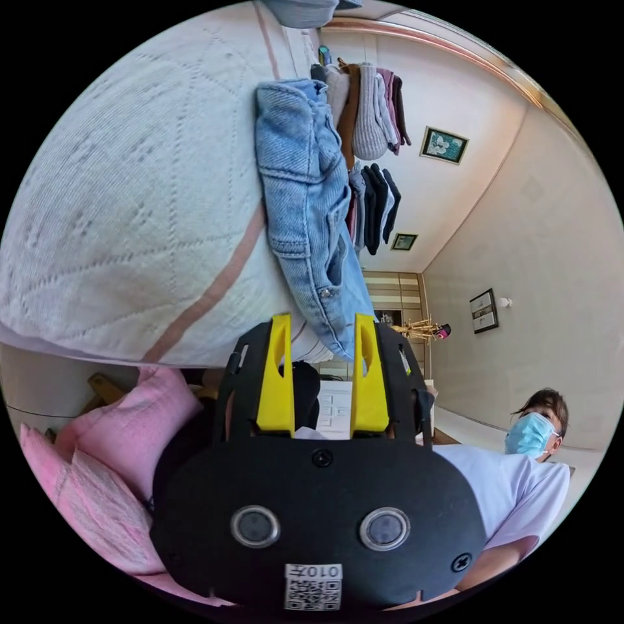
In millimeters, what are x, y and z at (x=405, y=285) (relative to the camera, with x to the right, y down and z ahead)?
(2600, -908, 4703)

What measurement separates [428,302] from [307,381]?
4.97 metres

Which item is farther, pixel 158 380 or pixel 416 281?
pixel 416 281

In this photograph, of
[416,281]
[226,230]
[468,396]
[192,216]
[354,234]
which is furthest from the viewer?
[416,281]

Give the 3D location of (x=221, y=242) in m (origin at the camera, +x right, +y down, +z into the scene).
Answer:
(-0.058, -0.047, 0.100)

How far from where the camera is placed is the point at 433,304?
4.16 meters

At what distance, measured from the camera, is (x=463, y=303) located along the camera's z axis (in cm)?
295.4

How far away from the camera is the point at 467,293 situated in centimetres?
281.4

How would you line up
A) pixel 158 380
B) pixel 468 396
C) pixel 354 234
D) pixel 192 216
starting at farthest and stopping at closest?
pixel 468 396
pixel 354 234
pixel 158 380
pixel 192 216

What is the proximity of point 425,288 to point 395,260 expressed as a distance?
1242 mm

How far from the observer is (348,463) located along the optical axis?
0.04 metres

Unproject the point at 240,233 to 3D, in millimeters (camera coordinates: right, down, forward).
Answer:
(-50, -59, 112)

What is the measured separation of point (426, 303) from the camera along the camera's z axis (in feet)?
14.74

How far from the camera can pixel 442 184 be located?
6.399 ft

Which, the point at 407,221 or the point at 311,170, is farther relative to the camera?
the point at 407,221

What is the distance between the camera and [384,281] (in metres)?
4.82

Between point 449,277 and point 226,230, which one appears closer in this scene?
point 226,230

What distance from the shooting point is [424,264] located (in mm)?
4235

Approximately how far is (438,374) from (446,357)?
0.54m

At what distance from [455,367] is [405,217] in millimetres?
3230

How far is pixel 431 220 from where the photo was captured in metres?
2.75

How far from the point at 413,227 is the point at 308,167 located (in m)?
3.91

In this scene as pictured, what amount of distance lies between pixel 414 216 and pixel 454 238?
119.2cm
